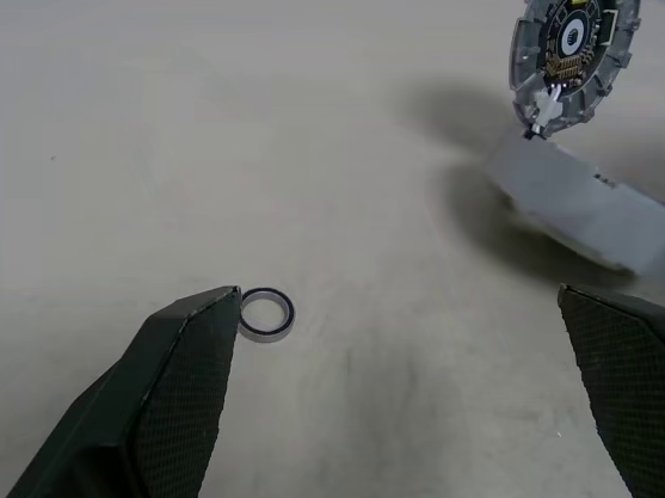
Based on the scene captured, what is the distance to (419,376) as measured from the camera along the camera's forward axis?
0.150 m

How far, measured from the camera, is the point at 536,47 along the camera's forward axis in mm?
183

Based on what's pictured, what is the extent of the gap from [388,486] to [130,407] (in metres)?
0.089

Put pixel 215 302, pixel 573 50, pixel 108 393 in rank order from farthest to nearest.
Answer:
pixel 573 50, pixel 215 302, pixel 108 393

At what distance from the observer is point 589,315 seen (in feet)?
0.296

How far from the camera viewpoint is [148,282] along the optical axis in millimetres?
155

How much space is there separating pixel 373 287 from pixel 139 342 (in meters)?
0.108

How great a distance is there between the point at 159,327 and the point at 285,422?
0.070m

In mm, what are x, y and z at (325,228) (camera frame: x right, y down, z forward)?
(-3, -8, 186)

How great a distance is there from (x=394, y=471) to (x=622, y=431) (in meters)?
0.068

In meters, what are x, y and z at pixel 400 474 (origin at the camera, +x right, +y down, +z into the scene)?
(0.019, 0.063, 0.128)

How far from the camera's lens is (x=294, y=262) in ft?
0.564

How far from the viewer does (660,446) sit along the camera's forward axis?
0.222 feet

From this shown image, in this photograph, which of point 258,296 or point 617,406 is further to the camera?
point 258,296

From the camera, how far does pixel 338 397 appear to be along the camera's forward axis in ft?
0.461

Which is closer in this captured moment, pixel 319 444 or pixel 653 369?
pixel 653 369

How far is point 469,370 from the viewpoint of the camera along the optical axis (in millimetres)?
154

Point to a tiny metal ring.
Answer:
(264, 315)
